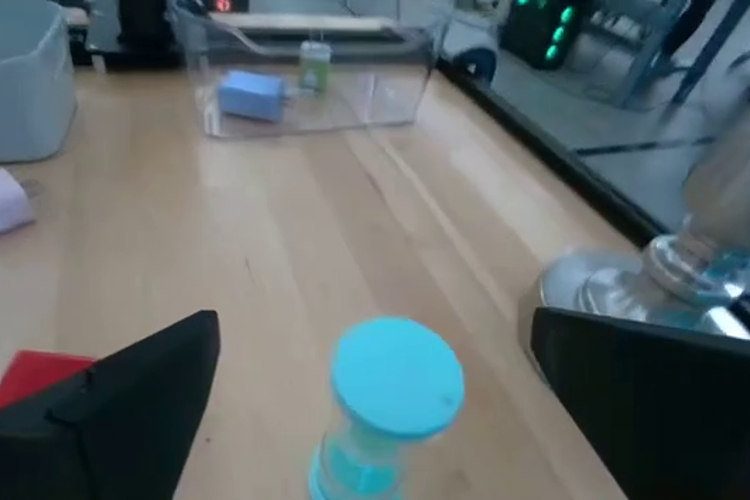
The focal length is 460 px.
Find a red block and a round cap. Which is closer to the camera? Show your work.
Red block: pixel (37, 367), depth: about 20.9 cm
Round cap: pixel (399, 387), depth: about 14.6 cm
Compare the depths: 14.6 < 20.9
Answer: round cap
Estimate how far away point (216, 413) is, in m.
0.232
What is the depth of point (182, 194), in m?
0.358
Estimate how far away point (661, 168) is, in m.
2.386
